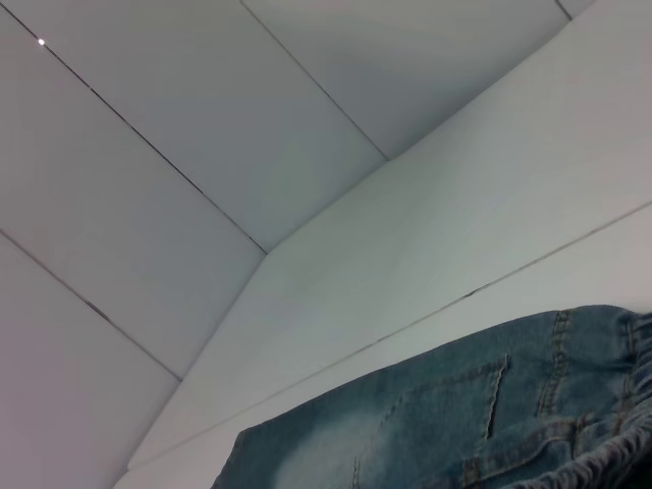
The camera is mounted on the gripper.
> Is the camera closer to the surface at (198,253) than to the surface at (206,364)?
No.
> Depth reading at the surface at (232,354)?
1.019 m.
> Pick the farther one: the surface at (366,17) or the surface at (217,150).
The surface at (217,150).
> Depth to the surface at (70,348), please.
1.033 m.
